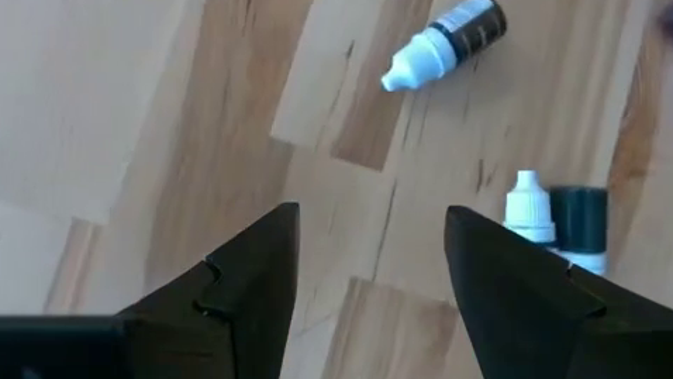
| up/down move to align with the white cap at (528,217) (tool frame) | down 2.2 centimeters |
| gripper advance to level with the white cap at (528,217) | 4.7 centimeters |
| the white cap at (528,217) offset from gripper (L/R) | right 5.7 centimeters |
